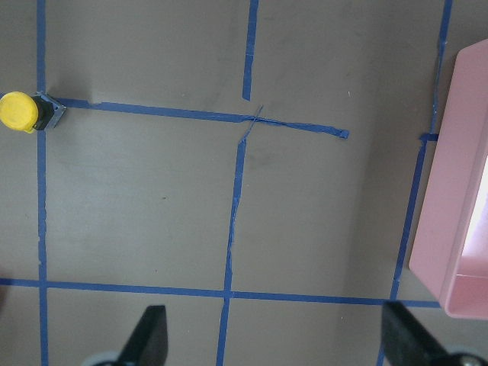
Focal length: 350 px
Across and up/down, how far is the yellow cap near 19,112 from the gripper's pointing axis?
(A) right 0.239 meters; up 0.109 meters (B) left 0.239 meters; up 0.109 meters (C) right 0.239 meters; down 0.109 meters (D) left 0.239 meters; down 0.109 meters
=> (B)
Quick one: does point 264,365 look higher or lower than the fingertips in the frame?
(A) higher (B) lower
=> (B)
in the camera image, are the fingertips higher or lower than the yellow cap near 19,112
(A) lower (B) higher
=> (A)
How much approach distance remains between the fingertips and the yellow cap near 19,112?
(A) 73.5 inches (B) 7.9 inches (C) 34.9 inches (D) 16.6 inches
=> (B)
